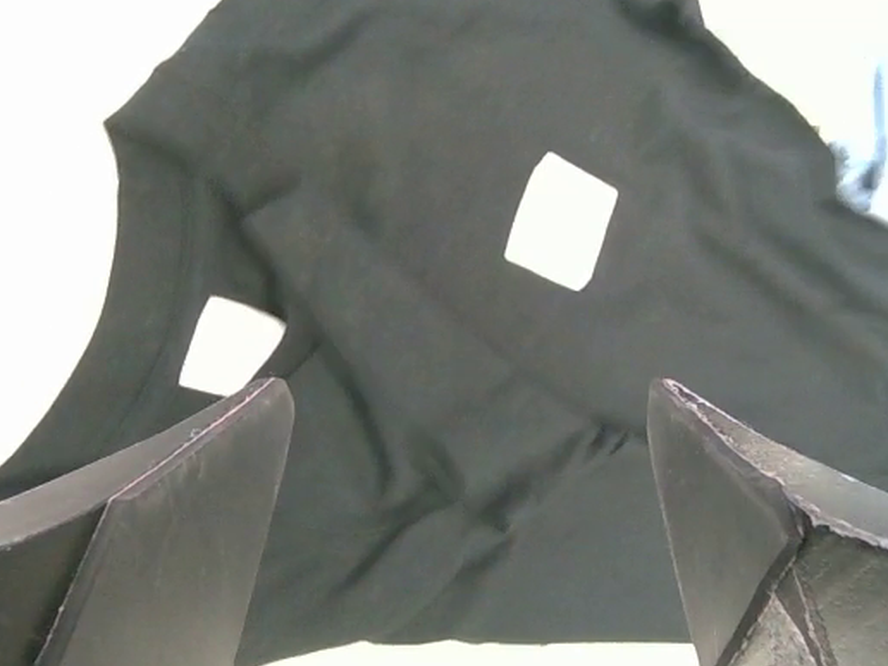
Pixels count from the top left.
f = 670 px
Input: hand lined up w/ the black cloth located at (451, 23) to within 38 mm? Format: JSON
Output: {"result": true}
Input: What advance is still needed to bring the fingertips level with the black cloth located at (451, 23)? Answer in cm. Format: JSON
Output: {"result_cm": 20.0}
